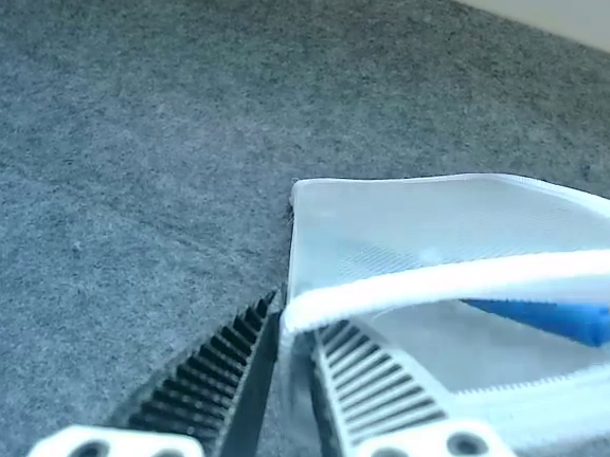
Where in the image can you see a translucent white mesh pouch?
(441, 229)

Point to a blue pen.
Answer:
(546,318)

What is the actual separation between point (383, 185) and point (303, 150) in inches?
2.36

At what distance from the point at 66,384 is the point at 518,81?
38.2 centimetres

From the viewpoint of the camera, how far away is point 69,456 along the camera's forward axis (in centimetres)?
7.3

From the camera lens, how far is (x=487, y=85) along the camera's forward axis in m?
0.383

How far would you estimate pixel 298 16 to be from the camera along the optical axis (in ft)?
1.275

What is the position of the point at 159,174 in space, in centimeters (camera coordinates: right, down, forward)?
(-9.2, -3.5, 30.3)

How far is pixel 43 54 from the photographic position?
33.5cm

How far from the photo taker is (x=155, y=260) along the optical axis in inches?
10.88

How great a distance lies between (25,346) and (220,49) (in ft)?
0.789

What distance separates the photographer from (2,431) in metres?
0.226

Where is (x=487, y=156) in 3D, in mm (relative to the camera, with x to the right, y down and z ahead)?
(132, -53, 349)

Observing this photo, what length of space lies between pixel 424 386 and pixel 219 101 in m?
0.284

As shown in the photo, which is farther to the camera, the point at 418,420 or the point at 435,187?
the point at 435,187

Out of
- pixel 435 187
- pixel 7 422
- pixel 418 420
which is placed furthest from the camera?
pixel 435 187

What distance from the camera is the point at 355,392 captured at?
9.6 cm

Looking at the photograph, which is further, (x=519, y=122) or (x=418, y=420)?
(x=519, y=122)

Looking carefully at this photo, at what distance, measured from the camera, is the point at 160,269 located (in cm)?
27.4
